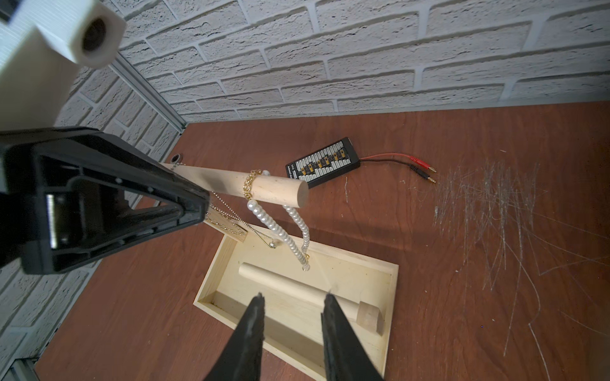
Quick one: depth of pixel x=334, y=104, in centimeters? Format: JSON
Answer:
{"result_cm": 49.9}
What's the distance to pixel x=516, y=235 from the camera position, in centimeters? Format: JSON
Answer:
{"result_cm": 28.1}
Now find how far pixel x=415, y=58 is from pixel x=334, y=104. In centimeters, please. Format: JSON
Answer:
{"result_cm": 17.6}
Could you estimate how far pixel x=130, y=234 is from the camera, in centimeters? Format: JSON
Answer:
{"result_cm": 14.0}
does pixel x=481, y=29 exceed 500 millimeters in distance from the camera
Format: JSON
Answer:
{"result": false}
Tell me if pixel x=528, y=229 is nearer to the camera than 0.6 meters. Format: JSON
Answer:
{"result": true}
